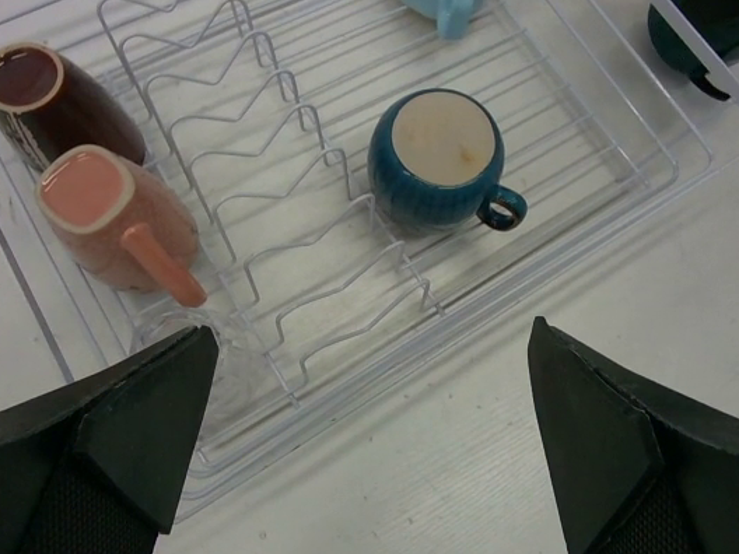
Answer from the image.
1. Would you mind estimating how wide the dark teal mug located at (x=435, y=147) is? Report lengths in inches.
Something like 3.2 inches.
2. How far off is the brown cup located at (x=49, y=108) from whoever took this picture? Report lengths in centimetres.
28.0 centimetres, roughly.
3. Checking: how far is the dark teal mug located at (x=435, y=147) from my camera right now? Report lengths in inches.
It's roughly 12.6 inches from the lens.
